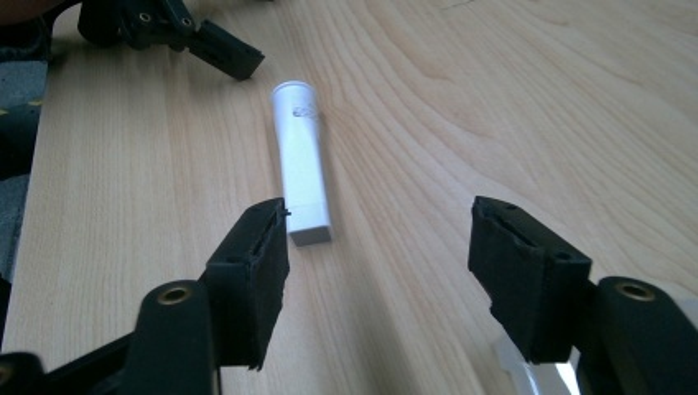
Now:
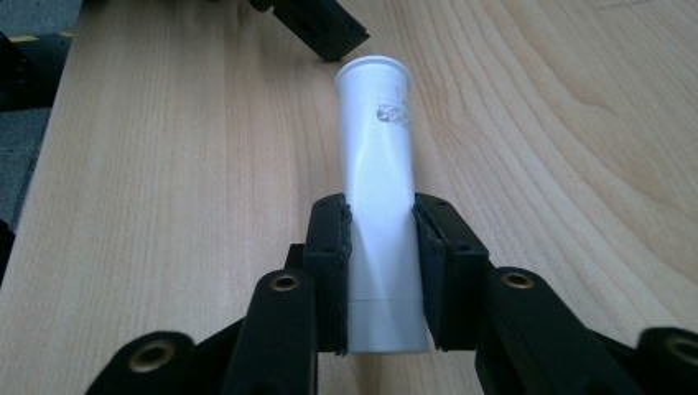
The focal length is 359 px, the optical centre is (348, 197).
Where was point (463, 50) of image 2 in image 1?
[343, 55]
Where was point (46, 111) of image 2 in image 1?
[24, 177]
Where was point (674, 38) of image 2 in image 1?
[496, 23]
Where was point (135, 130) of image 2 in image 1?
[101, 152]
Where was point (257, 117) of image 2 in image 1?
[192, 128]
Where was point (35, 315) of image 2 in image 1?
[42, 286]
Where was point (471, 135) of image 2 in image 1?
[349, 114]
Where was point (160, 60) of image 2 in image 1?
[114, 99]
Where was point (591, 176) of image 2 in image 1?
[435, 127]
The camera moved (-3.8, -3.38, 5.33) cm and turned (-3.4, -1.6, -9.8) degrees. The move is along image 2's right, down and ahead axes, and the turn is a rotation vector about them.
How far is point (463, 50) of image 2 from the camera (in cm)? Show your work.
Match in image 1: (343, 55)
Lens distortion: small
Corrected for the turn = (343, 55) rotated by (3.4, 1.6, 9.8) degrees = (380, 32)
Parallax in x = 380 - 463 = -83 px
Pixels from centre = 380 - 348 = 32 px
Depth = (focal length * move right - pixels from centre * move ahead) / parallax = (359 * (-3.8) - 32 * 5.33) / (-83) = (-1364.2 - 170.56) / (-83) = -1534.76 / (-83) = 18.5 cm
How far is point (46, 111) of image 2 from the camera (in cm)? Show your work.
Match in image 1: (24, 177)
Lens distortion: small
Corrected for the turn = (24, 177) rotated by (3.4, 1.6, 9.8) degrees = (48, 103)
Parallax in y = 103 - 111 = -8 px, too small to triangulate
Depth ≈ 101.1 cm
